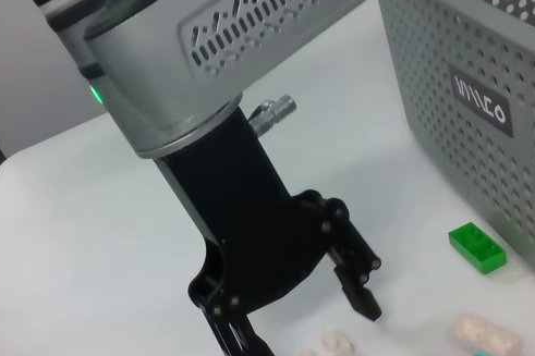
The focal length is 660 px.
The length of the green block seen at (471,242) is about 0.031 m.
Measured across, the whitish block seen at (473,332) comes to 0.017 m.
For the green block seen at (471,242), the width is 0.017 m.
